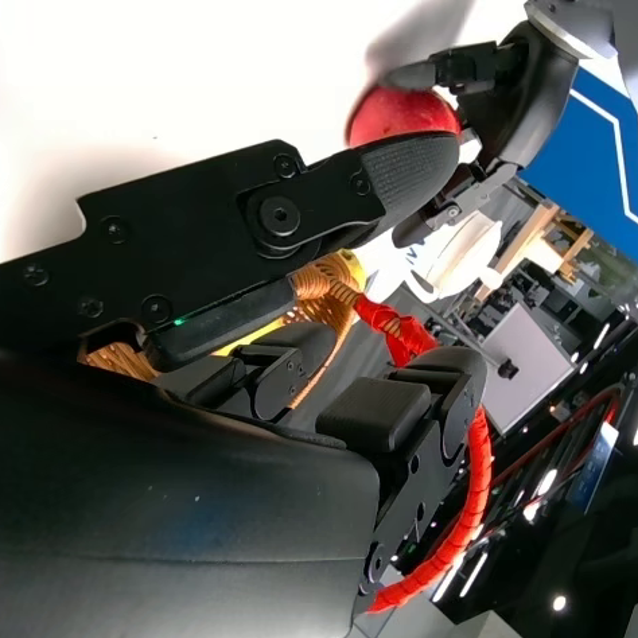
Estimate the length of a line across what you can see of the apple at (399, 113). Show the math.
True size ≈ 7.2 cm
Edge pixels: (350, 117), (453, 109)
Size in pixels = √((453 - 350)² + (117 - 109)²) = 103 px
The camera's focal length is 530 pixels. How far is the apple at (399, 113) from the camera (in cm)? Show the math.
Distance from the camera = focal length × true size / size in pixels = 530 × 7.2 / 103 = 37.0 cm
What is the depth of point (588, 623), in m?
3.393
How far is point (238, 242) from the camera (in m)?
0.080
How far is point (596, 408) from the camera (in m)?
5.188
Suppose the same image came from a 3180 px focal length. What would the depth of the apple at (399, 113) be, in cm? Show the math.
Distance from the camera = focal length × true size / size in pixels = 3180 × 7.2 / 103 = 222.3 cm
